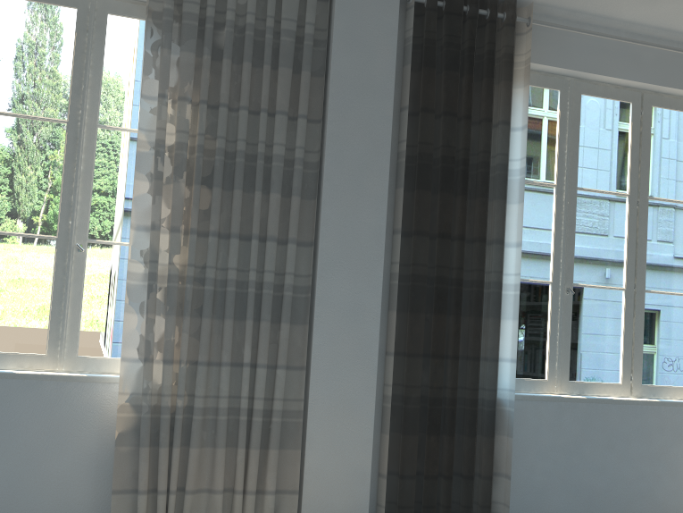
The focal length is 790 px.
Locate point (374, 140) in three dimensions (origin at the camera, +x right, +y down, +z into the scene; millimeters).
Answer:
(181, -635, 4368)

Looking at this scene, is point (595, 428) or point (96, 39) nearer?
point (96, 39)

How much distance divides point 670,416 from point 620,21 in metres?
2.47

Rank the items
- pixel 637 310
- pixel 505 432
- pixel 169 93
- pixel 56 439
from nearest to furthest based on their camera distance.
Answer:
1. pixel 56 439
2. pixel 169 93
3. pixel 505 432
4. pixel 637 310

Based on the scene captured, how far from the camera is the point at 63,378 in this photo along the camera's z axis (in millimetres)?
3903

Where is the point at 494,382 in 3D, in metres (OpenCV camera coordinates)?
(0.86, 0.71, 4.48)

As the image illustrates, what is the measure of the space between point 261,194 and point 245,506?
1.61 metres

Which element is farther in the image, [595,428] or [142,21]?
[595,428]

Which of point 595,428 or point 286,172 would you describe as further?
point 595,428

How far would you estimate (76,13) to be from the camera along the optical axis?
4.15 m

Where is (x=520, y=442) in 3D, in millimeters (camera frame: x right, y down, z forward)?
(1049, 1094, 4650)

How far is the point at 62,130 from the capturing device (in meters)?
4.09

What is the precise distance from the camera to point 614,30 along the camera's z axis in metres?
5.04

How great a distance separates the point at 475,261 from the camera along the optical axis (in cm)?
451

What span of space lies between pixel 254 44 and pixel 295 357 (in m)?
1.70

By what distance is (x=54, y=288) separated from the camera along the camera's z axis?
401 cm

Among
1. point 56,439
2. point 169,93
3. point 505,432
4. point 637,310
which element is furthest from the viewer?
point 637,310

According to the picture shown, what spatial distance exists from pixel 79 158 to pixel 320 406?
1797mm

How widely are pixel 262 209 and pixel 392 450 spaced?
1.51m

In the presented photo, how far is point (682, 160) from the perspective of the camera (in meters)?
5.26

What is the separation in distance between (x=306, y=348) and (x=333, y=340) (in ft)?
0.50

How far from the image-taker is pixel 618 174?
201 inches

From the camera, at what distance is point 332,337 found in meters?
4.22
